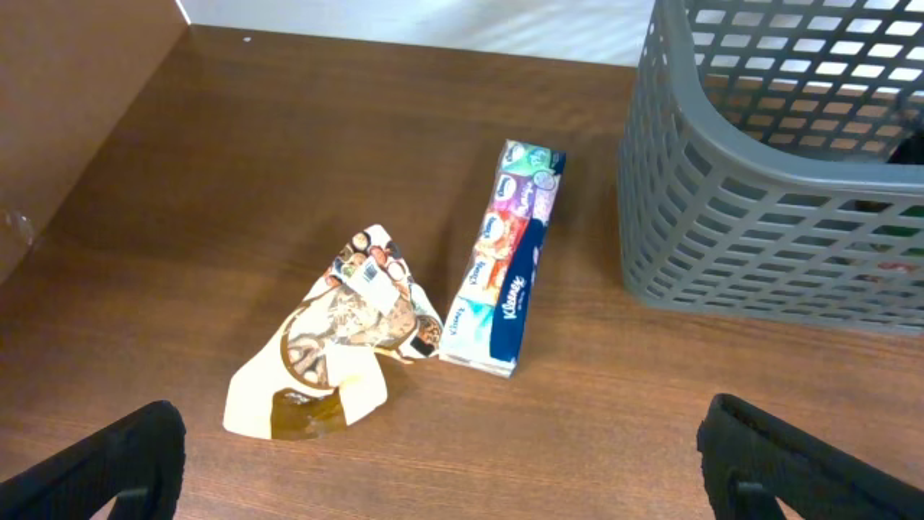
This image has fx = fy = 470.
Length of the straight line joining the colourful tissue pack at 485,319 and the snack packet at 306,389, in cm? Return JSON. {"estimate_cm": 17.4}
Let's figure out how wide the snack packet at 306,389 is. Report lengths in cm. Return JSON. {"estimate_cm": 11.9}
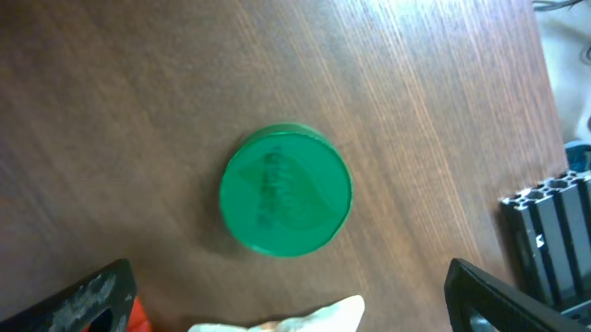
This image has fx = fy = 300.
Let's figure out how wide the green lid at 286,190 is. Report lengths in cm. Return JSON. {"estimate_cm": 6.4}
